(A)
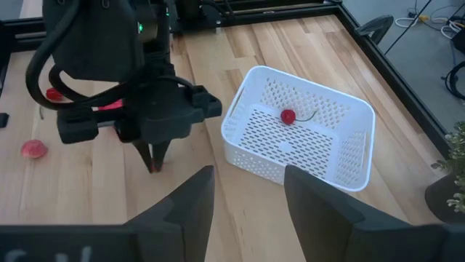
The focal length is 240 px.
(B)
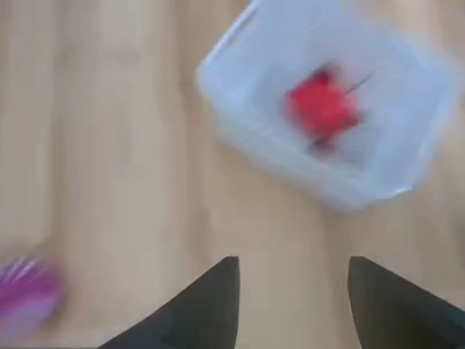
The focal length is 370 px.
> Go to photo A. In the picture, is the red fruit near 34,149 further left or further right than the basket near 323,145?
Left.
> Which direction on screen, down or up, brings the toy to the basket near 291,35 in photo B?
Up.
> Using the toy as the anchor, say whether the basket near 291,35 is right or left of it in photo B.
Right.
